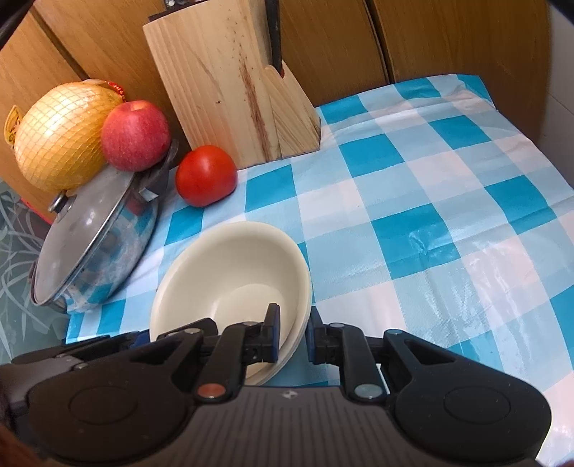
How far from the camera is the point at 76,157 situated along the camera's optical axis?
221 millimetres

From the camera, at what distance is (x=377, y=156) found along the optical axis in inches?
9.80

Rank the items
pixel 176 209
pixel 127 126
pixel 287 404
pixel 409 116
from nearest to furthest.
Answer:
pixel 287 404 < pixel 127 126 < pixel 409 116 < pixel 176 209

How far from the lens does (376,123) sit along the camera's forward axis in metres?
0.279

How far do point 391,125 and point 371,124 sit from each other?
0.025m

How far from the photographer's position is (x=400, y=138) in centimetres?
25.2

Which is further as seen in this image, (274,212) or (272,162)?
(272,162)

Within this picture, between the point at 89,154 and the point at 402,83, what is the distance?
0.419 metres

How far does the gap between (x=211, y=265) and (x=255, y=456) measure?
0.511 ft

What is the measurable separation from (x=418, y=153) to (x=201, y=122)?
0.234 meters

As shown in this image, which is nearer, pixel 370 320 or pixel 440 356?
pixel 440 356

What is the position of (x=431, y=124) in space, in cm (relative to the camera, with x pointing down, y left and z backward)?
(-14.3, -16.1, -24.9)

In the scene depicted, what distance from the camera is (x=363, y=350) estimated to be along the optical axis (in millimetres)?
79

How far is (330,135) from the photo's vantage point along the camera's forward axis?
0.968ft

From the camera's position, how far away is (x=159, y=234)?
0.315 m

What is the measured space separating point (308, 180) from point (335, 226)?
0.070 m

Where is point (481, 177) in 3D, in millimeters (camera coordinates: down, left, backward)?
(-65, -173, -189)

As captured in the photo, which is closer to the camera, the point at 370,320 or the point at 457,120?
the point at 370,320

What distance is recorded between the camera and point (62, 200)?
0.829ft

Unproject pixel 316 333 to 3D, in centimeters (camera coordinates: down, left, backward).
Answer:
(3.4, -1.1, -10.5)

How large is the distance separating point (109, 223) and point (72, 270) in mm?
63

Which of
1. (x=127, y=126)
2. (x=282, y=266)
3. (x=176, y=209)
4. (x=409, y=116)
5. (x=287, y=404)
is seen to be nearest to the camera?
(x=287, y=404)

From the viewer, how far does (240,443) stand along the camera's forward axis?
40 mm
